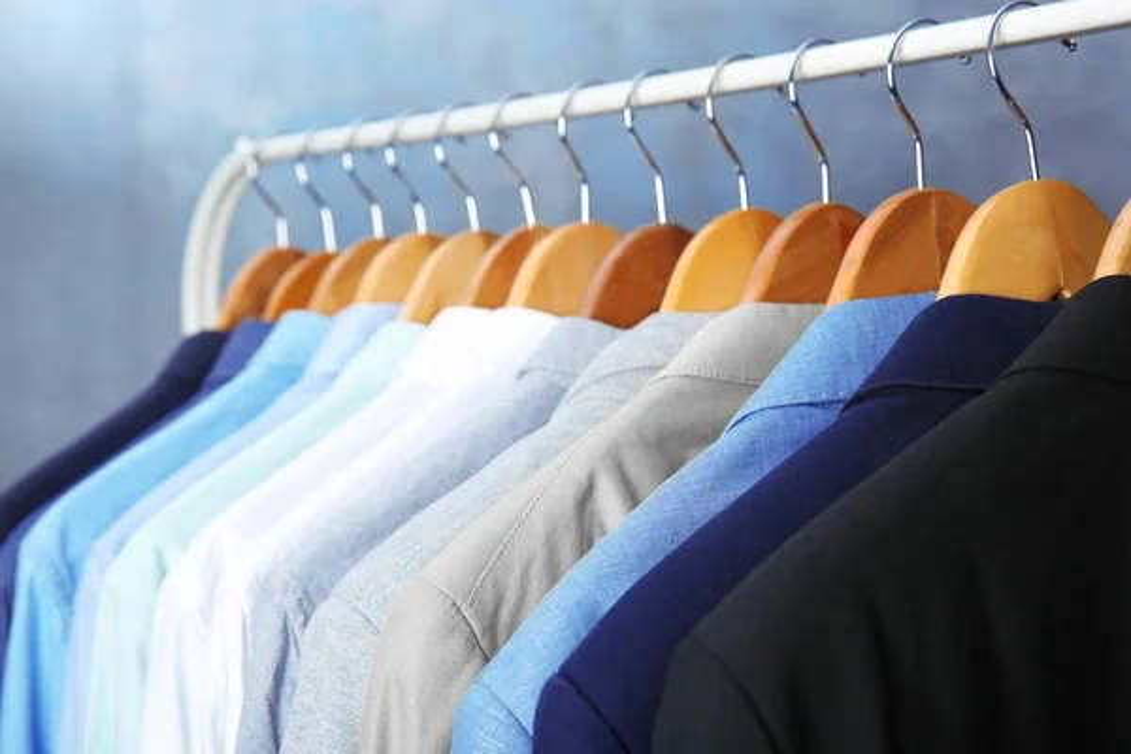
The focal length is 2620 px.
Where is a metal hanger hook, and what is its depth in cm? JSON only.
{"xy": [900, 100], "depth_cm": 148.9}
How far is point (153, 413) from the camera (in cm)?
185.5
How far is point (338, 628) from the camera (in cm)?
134.9
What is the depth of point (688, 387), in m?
1.353
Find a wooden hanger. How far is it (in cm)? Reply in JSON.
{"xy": [903, 223], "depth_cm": 140.9}
